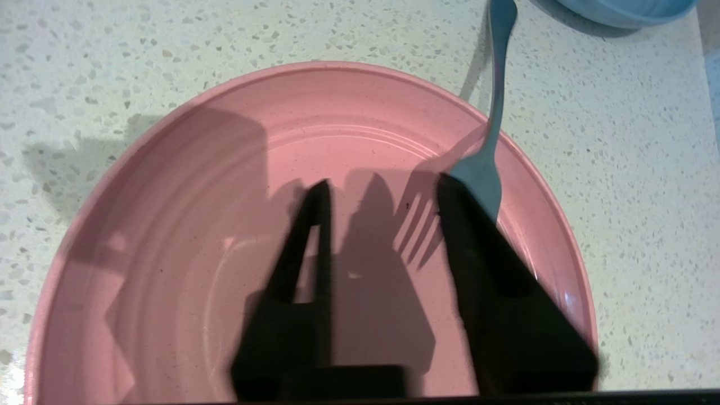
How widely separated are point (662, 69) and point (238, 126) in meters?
0.303

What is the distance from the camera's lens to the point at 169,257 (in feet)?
0.399

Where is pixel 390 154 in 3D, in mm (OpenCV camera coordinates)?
(13, -22, 160)

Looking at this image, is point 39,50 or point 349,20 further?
point 349,20

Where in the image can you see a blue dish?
(619, 10)

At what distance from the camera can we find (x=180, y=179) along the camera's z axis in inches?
4.80

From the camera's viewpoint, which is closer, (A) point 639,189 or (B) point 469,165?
(B) point 469,165

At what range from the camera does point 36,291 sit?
116 millimetres

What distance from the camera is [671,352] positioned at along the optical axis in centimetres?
20.5

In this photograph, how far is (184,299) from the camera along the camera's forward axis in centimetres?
12.4

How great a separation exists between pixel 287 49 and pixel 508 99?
12.3 centimetres

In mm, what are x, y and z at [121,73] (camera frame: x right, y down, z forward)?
(-92, -50, 139)

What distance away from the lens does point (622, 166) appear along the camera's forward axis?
225mm

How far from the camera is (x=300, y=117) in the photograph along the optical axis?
14.3cm

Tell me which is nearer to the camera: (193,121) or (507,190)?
(193,121)

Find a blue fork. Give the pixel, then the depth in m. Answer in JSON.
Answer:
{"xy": [488, 151], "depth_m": 0.164}

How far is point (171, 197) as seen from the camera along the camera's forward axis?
0.121 metres

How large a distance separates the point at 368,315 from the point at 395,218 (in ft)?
0.138

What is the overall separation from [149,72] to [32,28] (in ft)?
0.130
